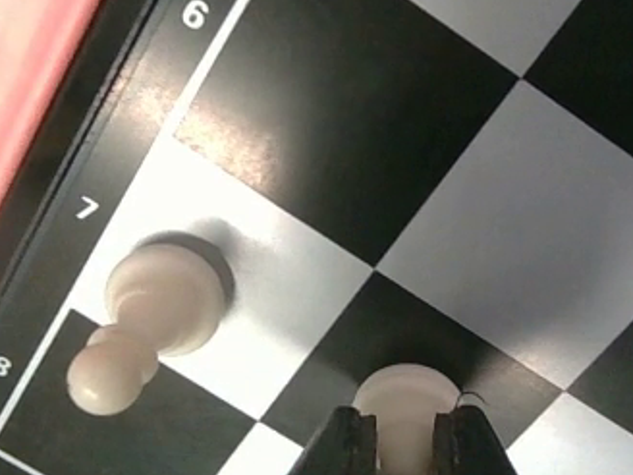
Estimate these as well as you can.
Operator: How far does the camera sit from the spot at (363, 371)? Tell me briefly.
Robot: Looks like 4.3 inches.
Operator: Distance of the spot at (278, 340) from the lens? Tell me briefly.
Robot: 4.3 inches.
Operator: Distance of the spot at (506, 294) from the lens? Tell me briefly.
Robot: 3.9 inches, roughly.
Operator: What's the distance from my viewpoint to the spot at (95, 37)? Tell me briefly.
Robot: Maybe 3.8 inches.
Operator: Tell me the distance between the camera and the spot at (33, 207). Answer in a sentence.
Robot: Its depth is about 4.2 inches.
